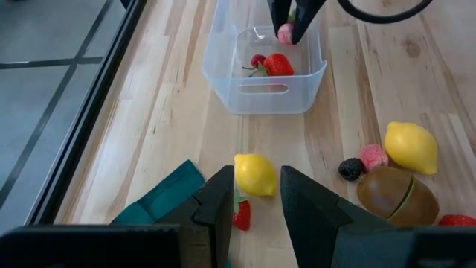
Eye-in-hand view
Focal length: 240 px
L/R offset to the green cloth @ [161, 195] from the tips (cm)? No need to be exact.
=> 11 cm to the left
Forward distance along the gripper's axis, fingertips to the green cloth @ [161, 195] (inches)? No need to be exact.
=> 6 in
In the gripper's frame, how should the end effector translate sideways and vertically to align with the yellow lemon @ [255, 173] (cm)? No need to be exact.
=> 1 cm to the right / 7 cm down
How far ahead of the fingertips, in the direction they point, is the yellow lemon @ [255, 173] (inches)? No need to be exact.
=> 5 in
